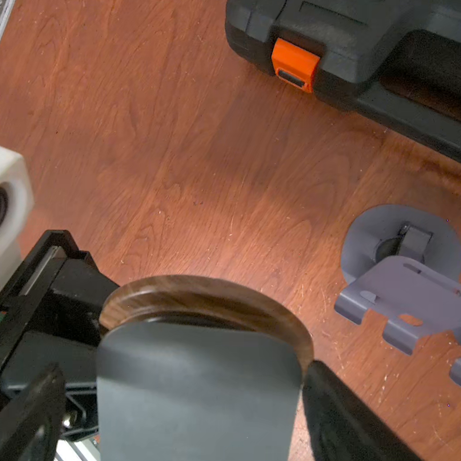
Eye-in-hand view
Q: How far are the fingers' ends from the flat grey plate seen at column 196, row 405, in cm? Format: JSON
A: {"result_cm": 0.9}
